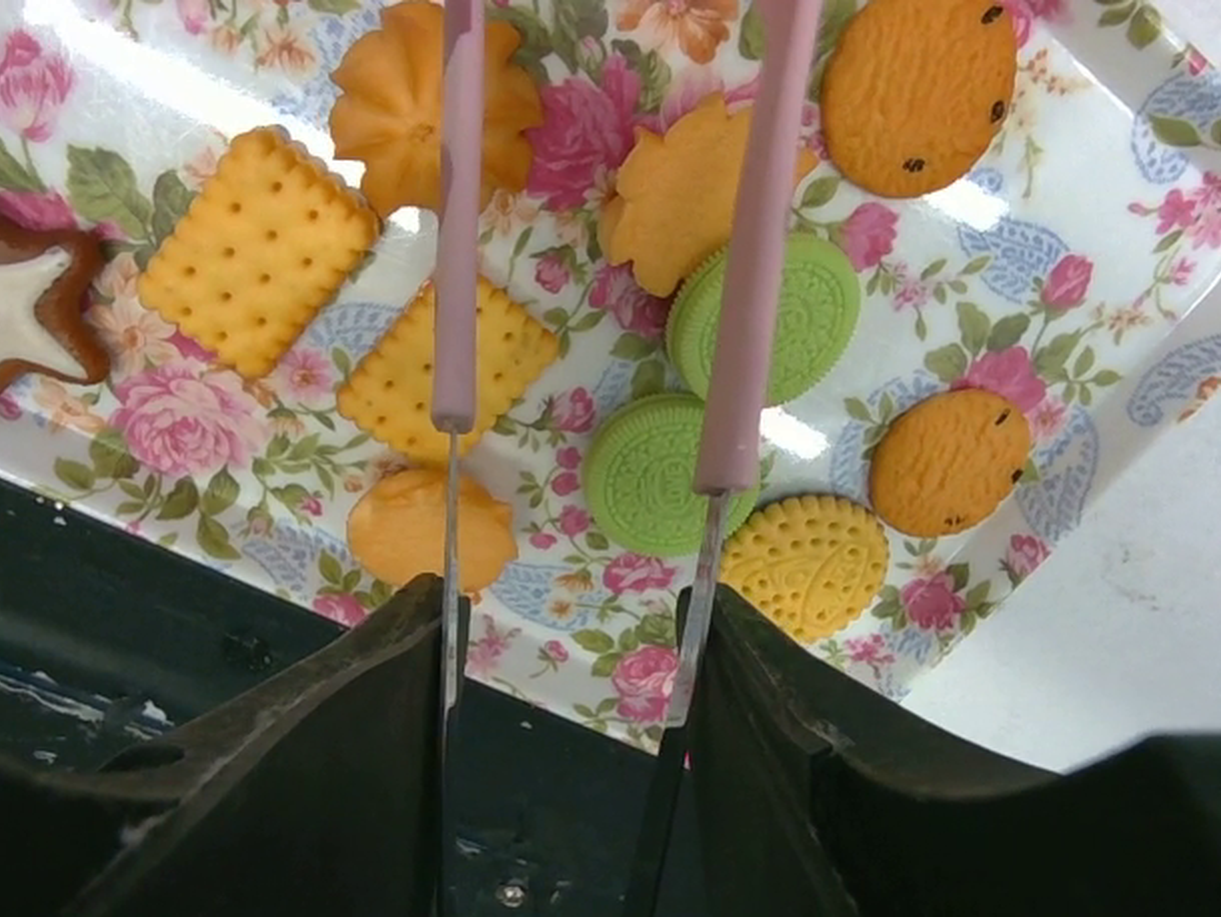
With only rightward moves allowed in the camera's view, which of the round cookie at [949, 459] or the green round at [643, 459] should be moved to close the gap between them?
The green round
Exchanging the green round with the round cookie, does the round cookie travel toward the image's right or left side?
Left
